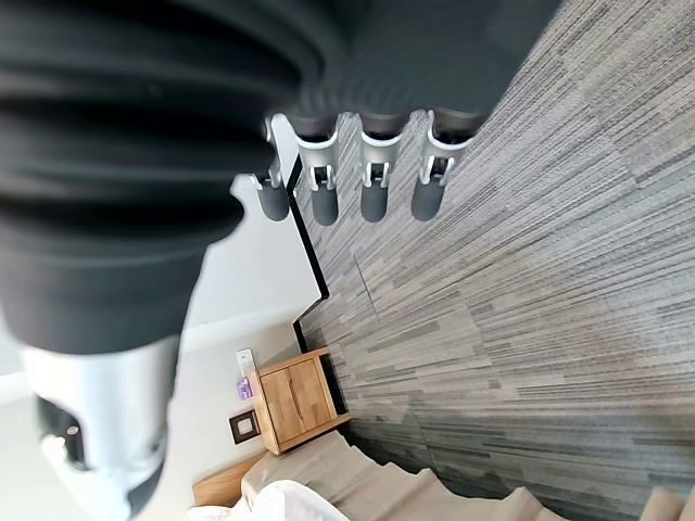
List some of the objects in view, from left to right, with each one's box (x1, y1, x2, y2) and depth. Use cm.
black picture frame: [229, 410, 261, 444]; 164.9 cm
bed with beige bedskirt: [239, 431, 695, 521]; 87.1 cm
wooden nightstand: [249, 347, 351, 455]; 153.2 cm

